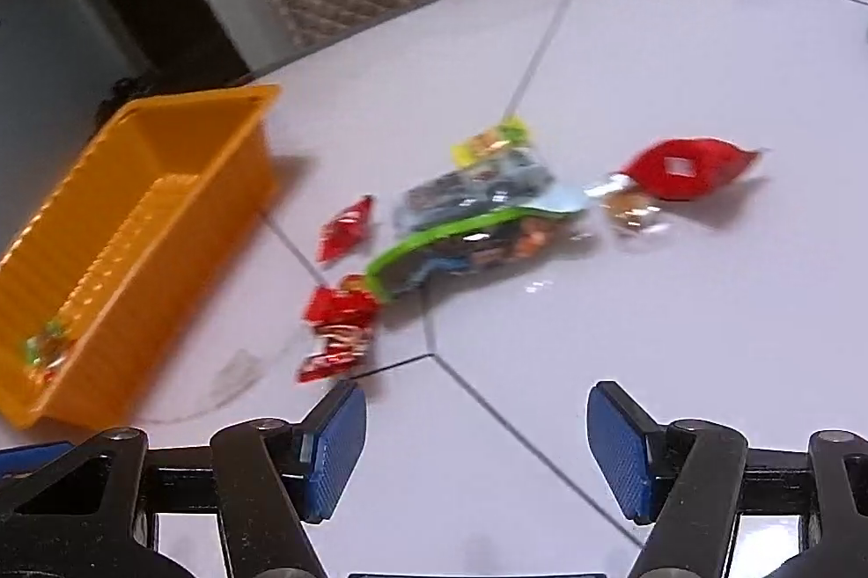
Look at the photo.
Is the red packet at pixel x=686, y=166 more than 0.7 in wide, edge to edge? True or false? true
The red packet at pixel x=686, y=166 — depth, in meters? Estimated at 0.300 m.
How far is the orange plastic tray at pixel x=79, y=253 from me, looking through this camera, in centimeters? The depth is 47.1 cm.
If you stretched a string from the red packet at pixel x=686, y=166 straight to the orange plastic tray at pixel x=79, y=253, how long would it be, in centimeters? roughly 46.3 cm
